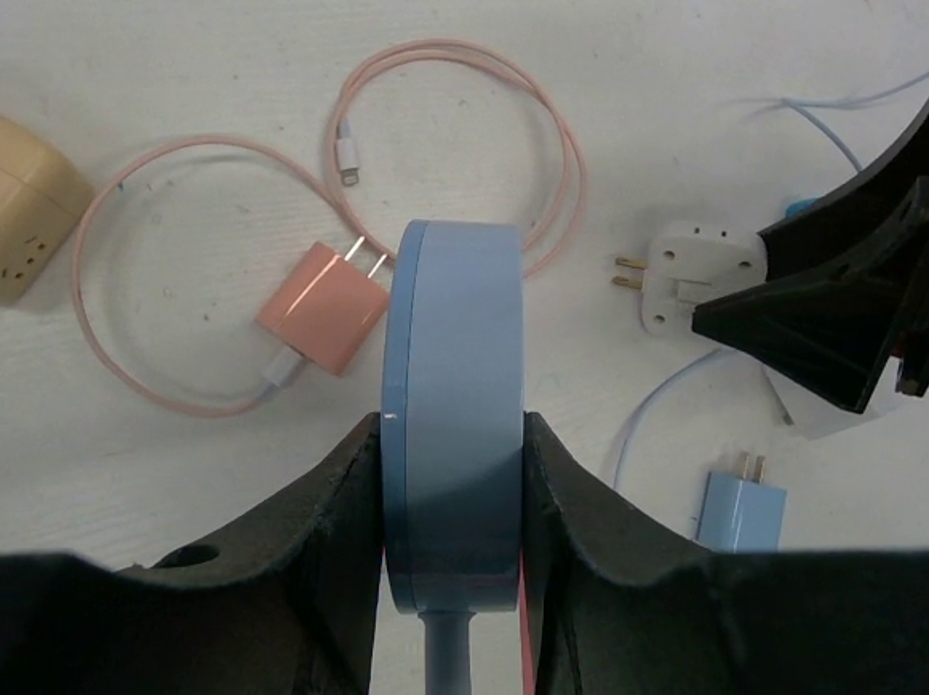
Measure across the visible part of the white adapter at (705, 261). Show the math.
True size ≈ 6.6 cm
Edges: (641, 306), (749, 231)
Apparent size = √((749 − 641)² + (306 − 231)²) = 131 px
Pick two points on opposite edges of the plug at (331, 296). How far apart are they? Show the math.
True size ≈ 4.0 cm
Edges: (296, 268), (372, 329)
Apparent size = √((372 − 296)² + (329 − 268)²) = 97 px
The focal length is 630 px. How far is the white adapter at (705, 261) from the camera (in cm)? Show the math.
Depth = focal length × true size / apparent size = 630 × 6.6 / 131 = 31.7 cm
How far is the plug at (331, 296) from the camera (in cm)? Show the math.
Depth = focal length × true size / apparent size = 630 × 4.0 / 97 = 26.0 cm
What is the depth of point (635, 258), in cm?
34.8
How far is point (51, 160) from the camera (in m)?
0.198
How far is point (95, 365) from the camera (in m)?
0.247
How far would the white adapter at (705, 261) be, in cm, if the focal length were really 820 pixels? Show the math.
Depth = focal length × true size / apparent size = 820 × 6.6 / 131 = 41.3 cm
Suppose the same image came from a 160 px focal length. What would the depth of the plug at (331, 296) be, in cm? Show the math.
Depth = focal length × true size / apparent size = 160 × 4.0 / 97 = 6.6 cm
